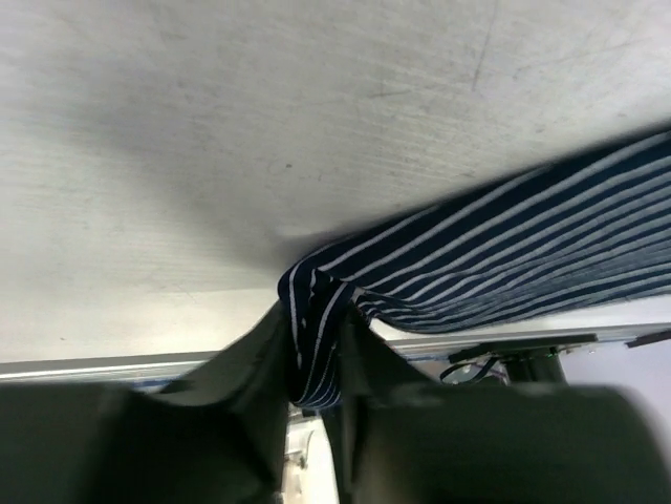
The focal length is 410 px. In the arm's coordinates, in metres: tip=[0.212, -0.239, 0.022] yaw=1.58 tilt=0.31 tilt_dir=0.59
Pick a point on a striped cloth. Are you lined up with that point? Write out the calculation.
Striped cloth: pixel (567, 235)
Where the gripper would land: (315, 275)
Error right in the image ~ 0.075 m
Error up in the image ~ 0.034 m
Image right, in the arm's axes = (cos(yaw), sin(yaw)) = (cos(1.58), sin(1.58)) = (-0.009, 1.000)
Image up, in the arm's axes = (-sin(yaw), cos(yaw)) = (-1.000, -0.009)
Move = error right * image right + error up * image up = 0.075 * (-0.009, 1.000) + 0.034 * (-1.000, -0.009) = (-0.035, 0.075) m
Target = tip + move = (0.212, -0.239) + (-0.035, 0.075) = (0.177, -0.164) m
Distance to move = sqrt((-0.035)**2 + 0.075**2) = 0.083 m
Lined up (within 0.02 m)? 0.083 >= 0.02, so no
